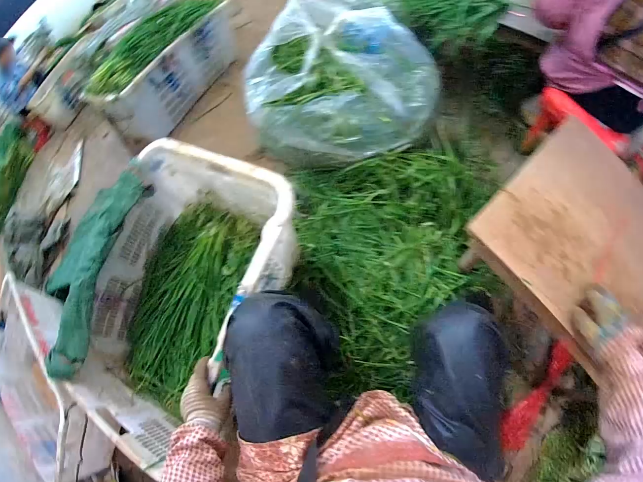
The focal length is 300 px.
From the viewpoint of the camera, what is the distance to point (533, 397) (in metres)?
0.625

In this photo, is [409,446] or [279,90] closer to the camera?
[409,446]

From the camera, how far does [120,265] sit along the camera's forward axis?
2.301 ft

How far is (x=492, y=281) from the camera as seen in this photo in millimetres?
762

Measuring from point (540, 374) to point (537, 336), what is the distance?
0.122 m

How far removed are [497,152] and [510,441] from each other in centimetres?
97.3

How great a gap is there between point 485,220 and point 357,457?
397 mm

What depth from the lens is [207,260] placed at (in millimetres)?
801

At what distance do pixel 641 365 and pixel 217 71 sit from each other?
1.673 metres

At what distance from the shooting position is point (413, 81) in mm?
672

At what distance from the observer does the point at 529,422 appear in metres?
0.594

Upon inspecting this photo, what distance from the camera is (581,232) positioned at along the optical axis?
406mm

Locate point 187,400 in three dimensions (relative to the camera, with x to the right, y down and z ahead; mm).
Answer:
(-246, 264, 435)

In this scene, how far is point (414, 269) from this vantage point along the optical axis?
0.686 metres

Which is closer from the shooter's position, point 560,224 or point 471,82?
point 560,224

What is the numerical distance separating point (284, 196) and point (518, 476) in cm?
98.4

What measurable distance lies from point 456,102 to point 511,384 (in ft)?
3.329

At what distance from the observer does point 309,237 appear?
2.777 ft

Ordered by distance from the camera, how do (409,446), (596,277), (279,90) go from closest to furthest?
(409,446) < (596,277) < (279,90)

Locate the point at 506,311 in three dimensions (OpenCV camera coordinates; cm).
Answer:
(53.3, 20.7, 74.3)

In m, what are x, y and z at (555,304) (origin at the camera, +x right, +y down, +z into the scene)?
(0.368, 0.101, 0.370)

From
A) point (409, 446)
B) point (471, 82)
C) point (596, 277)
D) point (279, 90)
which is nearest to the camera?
point (409, 446)
